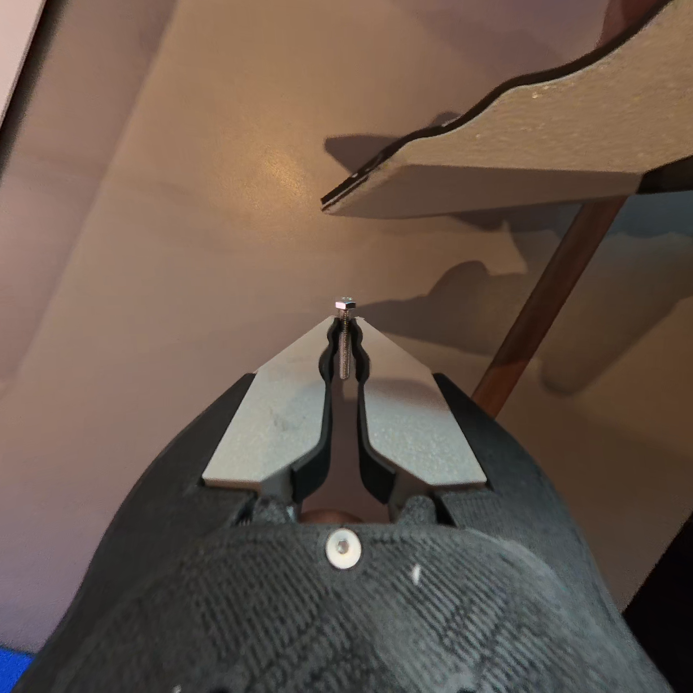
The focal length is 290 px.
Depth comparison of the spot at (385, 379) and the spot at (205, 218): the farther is the spot at (205, 218).
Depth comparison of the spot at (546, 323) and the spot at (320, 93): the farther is the spot at (546, 323).
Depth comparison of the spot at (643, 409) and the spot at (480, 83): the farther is the spot at (643, 409).
